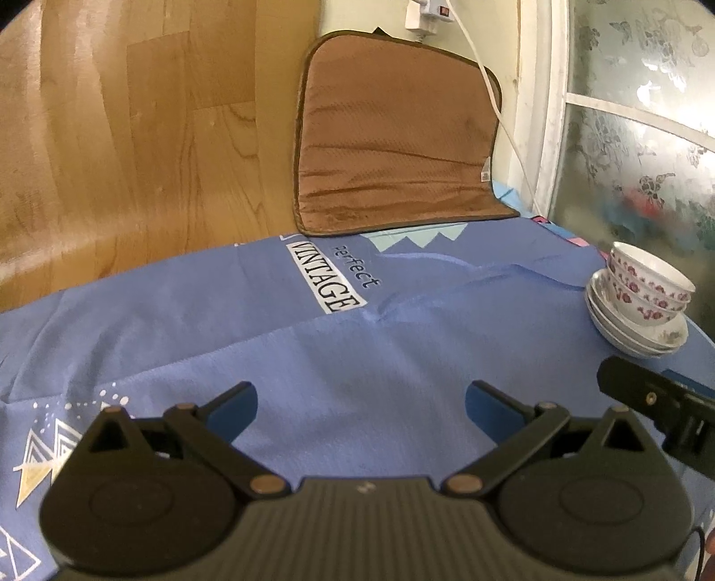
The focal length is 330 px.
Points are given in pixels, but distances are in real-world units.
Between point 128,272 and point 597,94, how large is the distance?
2.647 feet

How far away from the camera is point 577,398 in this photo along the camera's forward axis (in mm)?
189

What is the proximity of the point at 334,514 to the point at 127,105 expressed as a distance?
1.638ft

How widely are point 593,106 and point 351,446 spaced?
2.205ft

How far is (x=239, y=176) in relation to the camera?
42.7cm

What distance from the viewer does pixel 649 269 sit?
185 mm

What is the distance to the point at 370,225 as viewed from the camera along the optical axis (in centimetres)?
43.3

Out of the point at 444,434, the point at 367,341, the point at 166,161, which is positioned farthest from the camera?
the point at 166,161

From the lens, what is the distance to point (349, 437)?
172 mm

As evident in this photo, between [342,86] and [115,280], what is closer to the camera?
[115,280]

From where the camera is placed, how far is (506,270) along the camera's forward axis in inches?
12.41

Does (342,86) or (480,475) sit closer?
(480,475)

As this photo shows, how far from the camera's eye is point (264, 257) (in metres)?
0.366

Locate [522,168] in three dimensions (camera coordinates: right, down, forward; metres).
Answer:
(0.324, -0.285, 0.589)

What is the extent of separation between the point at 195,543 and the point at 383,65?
1.742ft

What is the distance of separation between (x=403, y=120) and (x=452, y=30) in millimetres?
212

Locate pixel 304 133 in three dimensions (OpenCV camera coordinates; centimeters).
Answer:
(-8.7, -24.5, 42.1)

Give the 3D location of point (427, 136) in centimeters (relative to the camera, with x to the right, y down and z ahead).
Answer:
(10.0, -27.7, 48.4)

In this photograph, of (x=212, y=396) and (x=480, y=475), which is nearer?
(x=480, y=475)

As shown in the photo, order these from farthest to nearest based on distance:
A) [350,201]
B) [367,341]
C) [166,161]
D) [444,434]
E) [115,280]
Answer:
[350,201], [166,161], [115,280], [367,341], [444,434]

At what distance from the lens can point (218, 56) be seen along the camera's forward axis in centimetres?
31.3

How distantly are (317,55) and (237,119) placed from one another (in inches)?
5.60

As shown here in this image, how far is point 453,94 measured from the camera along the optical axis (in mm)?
458
